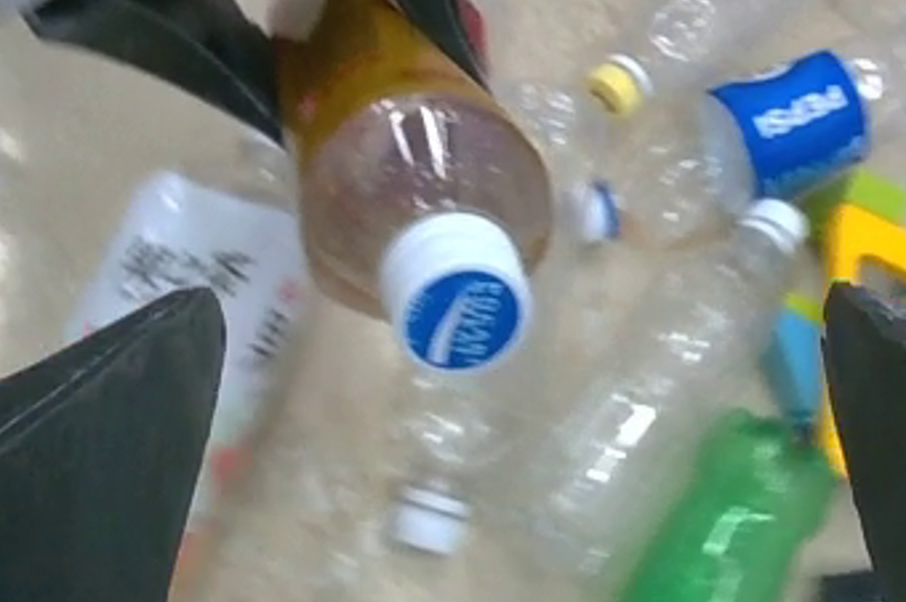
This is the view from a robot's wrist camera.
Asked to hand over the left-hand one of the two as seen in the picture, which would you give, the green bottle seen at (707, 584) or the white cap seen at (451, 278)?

The white cap.

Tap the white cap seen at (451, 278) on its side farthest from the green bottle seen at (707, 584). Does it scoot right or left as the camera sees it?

Right.

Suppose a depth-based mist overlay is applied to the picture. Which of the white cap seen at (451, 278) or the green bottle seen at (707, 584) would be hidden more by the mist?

The green bottle.

